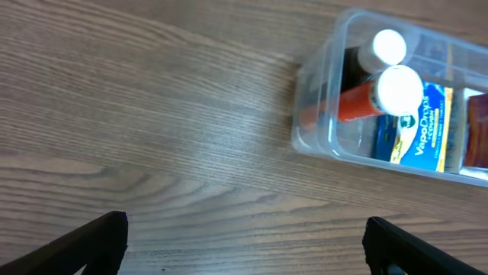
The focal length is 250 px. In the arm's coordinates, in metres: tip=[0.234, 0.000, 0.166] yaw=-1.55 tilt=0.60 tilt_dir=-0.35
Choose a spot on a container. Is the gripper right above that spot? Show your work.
Container: pixel (447, 60)
Going straight down, the gripper lands at: (204, 185)
Error right in the picture ≈ 0.242 m
Error up in the picture ≈ 0.132 m
Picture right, in the arm's axes = (cos(yaw), sin(yaw)) = (cos(-1.55), sin(-1.55)) = (0.021, -1.000)
Picture up, in the arm's axes = (-sin(yaw), cos(yaw)) = (1.000, 0.021)
Move = error right * picture right + error up * picture up = 0.242 * (0.021, -1.000) + 0.132 * (1.000, 0.021) = (0.137, -0.239) m
Target = tip + move = (0.234, 0.000) + (0.137, -0.239) = (0.371, -0.239) m
Length of the move = sqrt(0.137^2 + (-0.239)^2) = 0.275 m
Lined up (within 0.02 m)? 0.275 >= 0.02, so no
